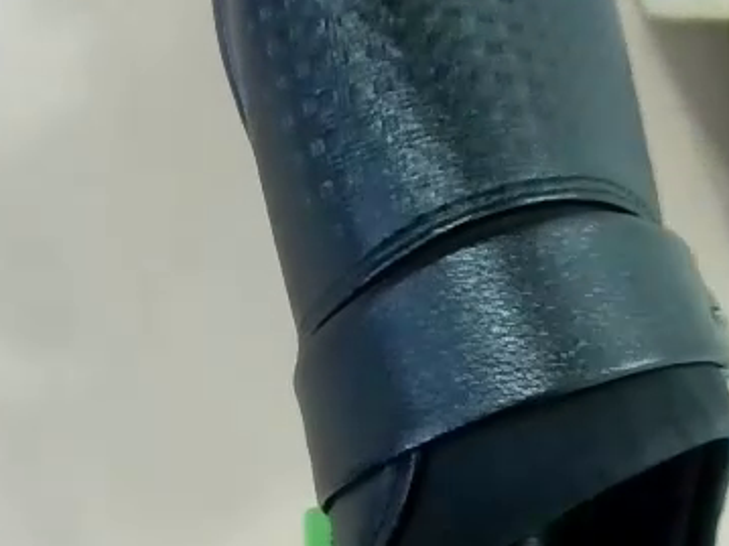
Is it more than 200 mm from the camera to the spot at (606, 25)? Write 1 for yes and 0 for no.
0
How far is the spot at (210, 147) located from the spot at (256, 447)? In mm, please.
150 mm
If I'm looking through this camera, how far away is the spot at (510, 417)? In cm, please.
8.7 cm
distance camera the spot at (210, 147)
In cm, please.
31.0 cm
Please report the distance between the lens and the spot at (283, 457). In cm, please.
36.0 cm
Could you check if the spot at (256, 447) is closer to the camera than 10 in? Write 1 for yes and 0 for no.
0
